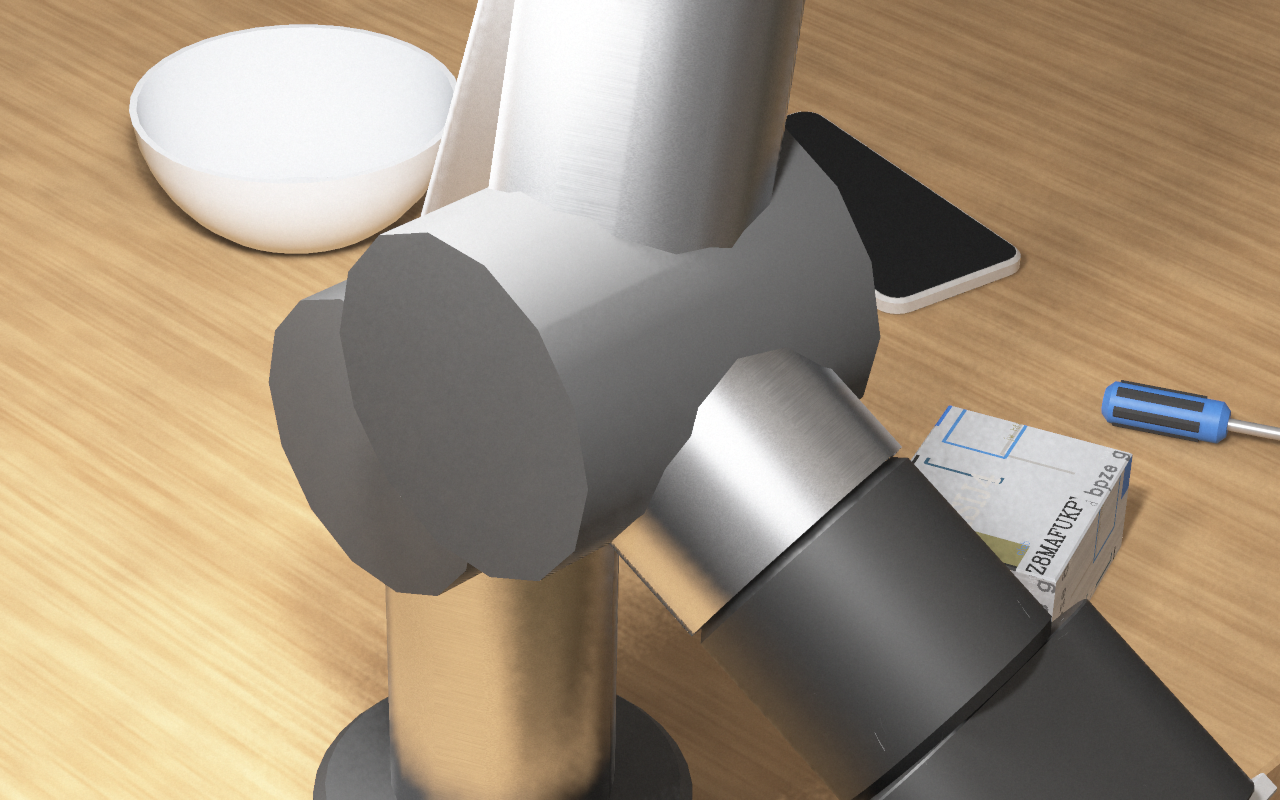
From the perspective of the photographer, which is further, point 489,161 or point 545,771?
point 545,771

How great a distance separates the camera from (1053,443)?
3.909 ft

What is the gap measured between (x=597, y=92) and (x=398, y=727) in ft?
0.982

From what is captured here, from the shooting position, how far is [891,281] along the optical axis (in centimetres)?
134.9

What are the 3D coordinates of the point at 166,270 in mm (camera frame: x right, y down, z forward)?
(-197, -54, 1361)

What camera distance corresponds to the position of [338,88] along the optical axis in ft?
4.690

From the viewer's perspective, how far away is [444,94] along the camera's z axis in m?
1.391

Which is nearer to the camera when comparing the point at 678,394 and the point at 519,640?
the point at 678,394

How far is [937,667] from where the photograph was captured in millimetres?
780

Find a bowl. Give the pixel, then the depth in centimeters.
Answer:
[294,132], 143.0 centimeters

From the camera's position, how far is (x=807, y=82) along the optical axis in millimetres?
1508

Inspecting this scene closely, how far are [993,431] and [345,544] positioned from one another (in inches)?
12.70

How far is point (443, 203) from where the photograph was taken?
88.6 centimetres

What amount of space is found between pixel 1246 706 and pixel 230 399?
413mm

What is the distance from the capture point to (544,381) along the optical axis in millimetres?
763

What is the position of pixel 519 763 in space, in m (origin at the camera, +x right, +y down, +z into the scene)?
(-0.037, 0.111, 0.994)

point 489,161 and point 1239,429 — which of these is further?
point 1239,429

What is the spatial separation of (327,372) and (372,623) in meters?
0.250
